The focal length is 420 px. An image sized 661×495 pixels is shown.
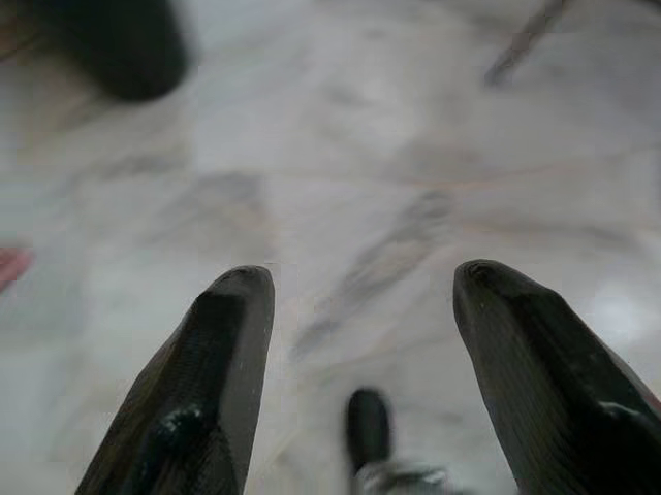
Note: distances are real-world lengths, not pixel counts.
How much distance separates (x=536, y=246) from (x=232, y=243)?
0.571m

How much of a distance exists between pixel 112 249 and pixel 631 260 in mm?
989

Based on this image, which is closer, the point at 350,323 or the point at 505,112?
the point at 350,323

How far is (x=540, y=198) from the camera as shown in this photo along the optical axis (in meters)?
0.810

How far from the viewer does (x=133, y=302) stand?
77.6 centimetres

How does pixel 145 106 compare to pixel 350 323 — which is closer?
pixel 350 323

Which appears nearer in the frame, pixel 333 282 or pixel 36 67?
pixel 333 282

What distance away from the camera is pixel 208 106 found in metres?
0.854

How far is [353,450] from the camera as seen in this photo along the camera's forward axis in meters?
0.615

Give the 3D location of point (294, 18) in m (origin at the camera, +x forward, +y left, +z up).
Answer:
(0.906, 0.090, 0.497)

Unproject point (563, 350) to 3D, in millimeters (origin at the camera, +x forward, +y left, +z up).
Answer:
(61, -33, -15)

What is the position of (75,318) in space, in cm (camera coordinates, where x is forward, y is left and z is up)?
(77.9, 48.7, -13.5)

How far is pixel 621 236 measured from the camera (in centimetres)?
80.2

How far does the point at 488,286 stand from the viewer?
8.3 cm

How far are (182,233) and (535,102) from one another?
0.753m

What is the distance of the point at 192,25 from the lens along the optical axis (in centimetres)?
91.0

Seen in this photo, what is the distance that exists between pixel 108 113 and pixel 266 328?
3.091 feet

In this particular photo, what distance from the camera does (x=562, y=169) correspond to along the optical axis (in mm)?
824

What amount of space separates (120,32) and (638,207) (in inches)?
40.45

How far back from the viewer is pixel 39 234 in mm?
810

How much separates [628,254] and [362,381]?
56.8 cm
